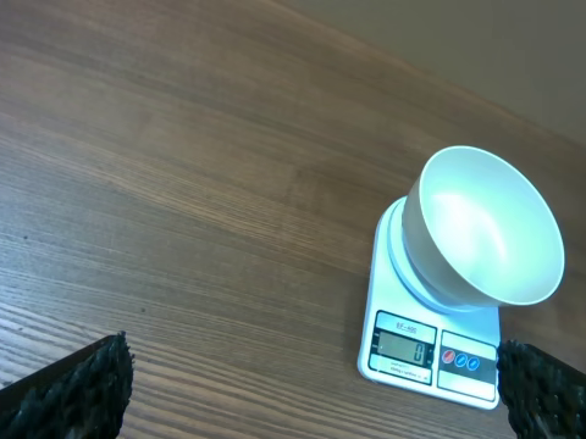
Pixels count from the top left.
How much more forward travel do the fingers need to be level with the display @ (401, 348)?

20.9 cm

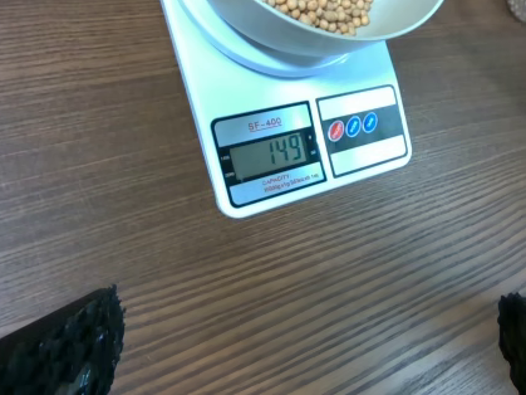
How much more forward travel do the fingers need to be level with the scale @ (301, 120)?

18.6 cm

